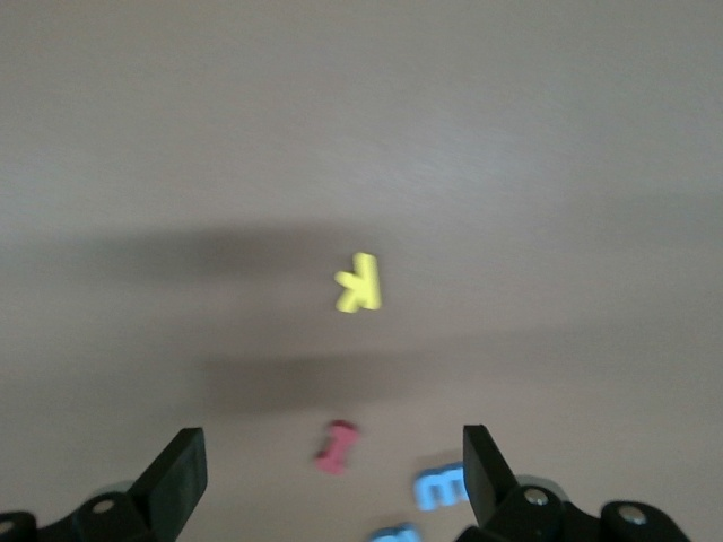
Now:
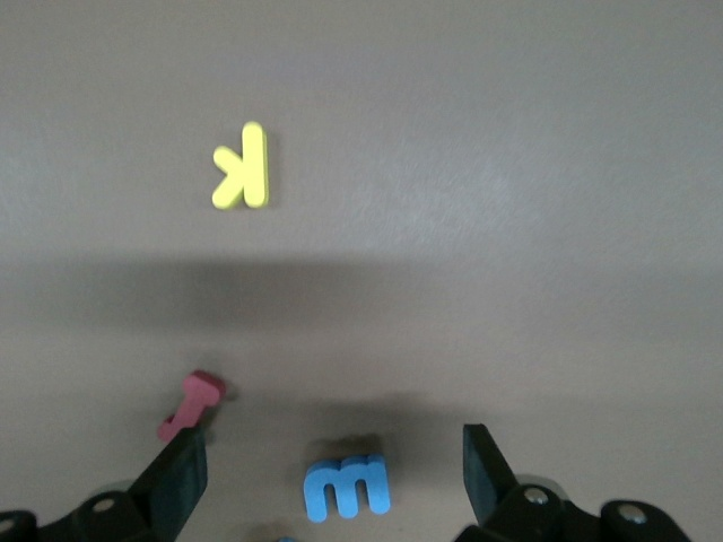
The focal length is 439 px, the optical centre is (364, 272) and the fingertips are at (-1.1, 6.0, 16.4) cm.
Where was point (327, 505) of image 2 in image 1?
[431, 498]
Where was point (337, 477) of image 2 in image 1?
[437, 479]
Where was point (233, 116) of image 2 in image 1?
[345, 249]
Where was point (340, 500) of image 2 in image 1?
[441, 494]
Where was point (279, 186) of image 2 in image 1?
[385, 293]
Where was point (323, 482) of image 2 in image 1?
[428, 484]
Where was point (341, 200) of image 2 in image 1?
[430, 298]
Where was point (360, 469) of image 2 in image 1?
[454, 473]
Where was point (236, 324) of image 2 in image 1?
[363, 387]
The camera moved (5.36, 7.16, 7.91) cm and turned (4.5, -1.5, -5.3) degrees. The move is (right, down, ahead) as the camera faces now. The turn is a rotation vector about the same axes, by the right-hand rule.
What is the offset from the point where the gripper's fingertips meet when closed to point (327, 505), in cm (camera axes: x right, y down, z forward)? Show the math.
Same point in image 1: (431, 498)
Lens distortion: small
Corrected for the turn = (431, 498) rotated by (-4.5, 1.5, 5.3) degrees = (422, 551)
Shift in x = 422 − 327 = 95 px
Pixels from centre = 422 − 364 = 58 px
Depth = (focal length × move right − pixels from centre × move ahead) / shift = (439 × 5.36 − 58 × 7.91) / 95 = (2353.04 − 458.78) / 95 = 1894.26 / 95 = 19.9 cm
Right of the camera = (x − centre x) × depth / focal length = (327 − 364) × 19.9 / 439 = -1.7 cm
Down from the camera = (y − centre y) × depth / focal length = (505 − 272) × 19.9 / 439 = 10.6 cm
From the fingertips = (right, down, depth) − fingertips = (-1.7, 10.6, 19.9) − (-1.1, 6.0, 16.4) = (-0.6, 4.6, 3.5) cm
Would the fingertips close on that exact spot? no
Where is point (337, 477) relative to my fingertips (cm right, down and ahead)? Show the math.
Same point in image 1: (437, 479)
Lens distortion: small
Corrected for the turn = (437, 479) rotated by (-4.5, 1.5, 5.3) degrees = (430, 531)
Shift in x = 430 − 337 = 93 px
Pixels from centre = 430 − 364 = 66 px
Depth = (focal length × move right − pixels from centre × move ahead) / shift = (439 × 5.36 − 66 × 7.91) / 93 = (2353.04 − 522.06) / 93 = 1830.98 / 93 = 19.7 cm
Right of the camera = (x − centre x) × depth / focal length = (337 − 364) × 19.7 / 439 = -1.2 cm
Down from the camera = (y − centre y) × depth / focal length = (477 − 272) × 19.7 / 439 = 9.2 cm
From the fingertips = (right, down, depth) − fingertips = (-1.2, 9.2, 19.7) − (-1.1, 6.0, 16.4) = (-0.1, 3.2, 3.3) cm
Would the fingertips close on that exact spot? no
